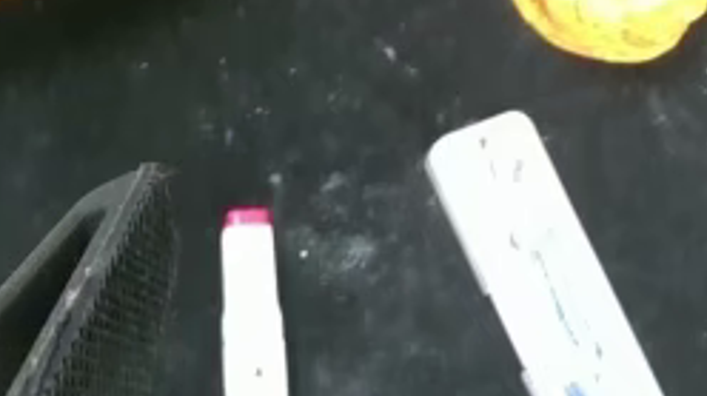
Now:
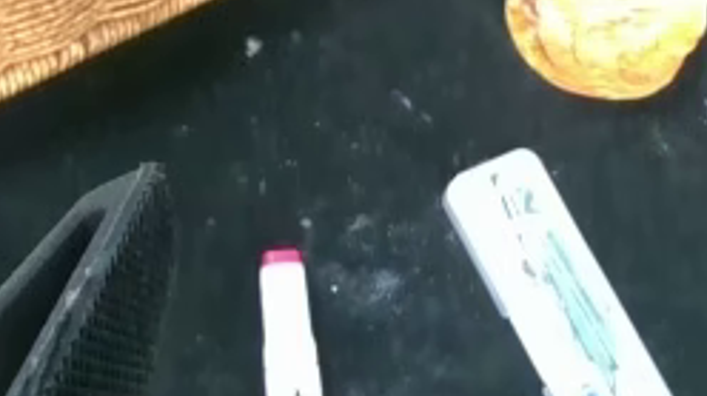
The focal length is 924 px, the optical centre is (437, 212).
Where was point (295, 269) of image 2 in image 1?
[261, 231]
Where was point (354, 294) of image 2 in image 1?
[325, 261]
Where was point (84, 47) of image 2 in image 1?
out of view
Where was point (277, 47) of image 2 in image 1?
out of view
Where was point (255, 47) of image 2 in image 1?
out of view
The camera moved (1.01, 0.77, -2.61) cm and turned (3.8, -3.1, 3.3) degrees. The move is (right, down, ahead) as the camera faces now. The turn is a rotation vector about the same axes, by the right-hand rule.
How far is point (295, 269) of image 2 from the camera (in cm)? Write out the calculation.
In image 1: (261, 231)
Lens distortion: small
With the camera's turn undone = (261, 231) rotated by (-3.8, 3.1, -3.3) degrees = (315, 301)
Parallax in y = 301 - 269 = 32 px
Pixels from centre = 301 - 212 = 89 px
Depth = (focal length * move down - pixels from centre * move ahead) / parallax = (924 * 0.77 - 89 * (-2.61)) / 32 = (711.48 - (-232.29)) / 32 = 943.77 / 32 = 29.5 cm
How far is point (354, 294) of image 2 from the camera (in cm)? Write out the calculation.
In image 1: (325, 261)
Lens distortion: small
With the camera's turn undone = (325, 261) rotated by (-3.8, 3.1, -3.3) degrees = (380, 327)
Parallax in y = 327 - 294 = 33 px
Pixels from centre = 327 - 212 = 115 px
Depth = (focal length * move down - pixels from centre * move ahead) / parallax = (924 * 0.77 - 115 * (-2.61)) / 33 = (711.48 - (-300.15)) / 33 = 1011.63 / 33 = 30.7 cm
